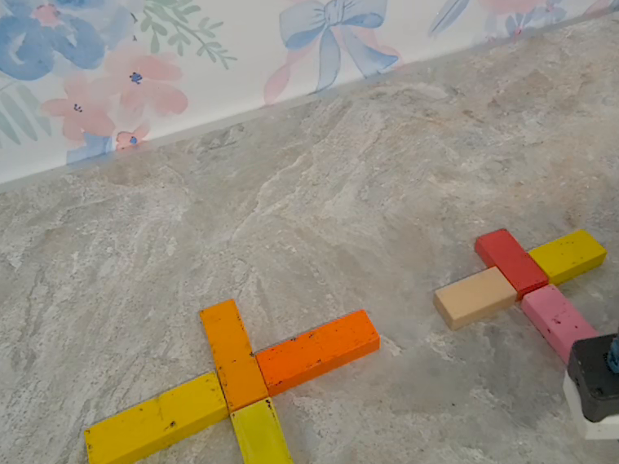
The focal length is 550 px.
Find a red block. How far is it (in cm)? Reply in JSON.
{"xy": [508, 262], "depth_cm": 45.5}
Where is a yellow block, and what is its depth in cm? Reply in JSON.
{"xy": [573, 258], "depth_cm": 45.6}
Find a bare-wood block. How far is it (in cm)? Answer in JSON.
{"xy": [475, 298], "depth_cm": 42.9}
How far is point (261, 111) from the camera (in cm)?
64.0
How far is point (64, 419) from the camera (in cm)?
38.2
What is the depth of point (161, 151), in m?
0.592
